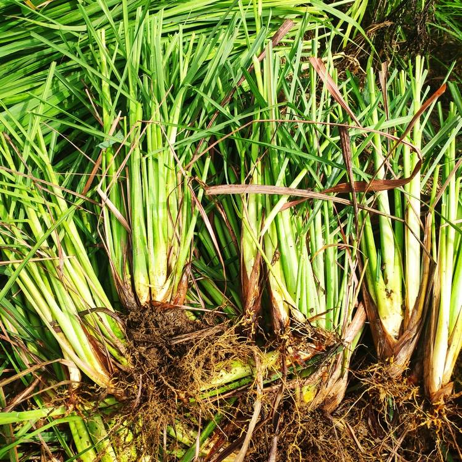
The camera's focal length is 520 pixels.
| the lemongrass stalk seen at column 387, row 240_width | 1 inch. |
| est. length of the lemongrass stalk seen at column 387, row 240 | 13 inches. |
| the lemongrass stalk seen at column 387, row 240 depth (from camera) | 25 inches. |
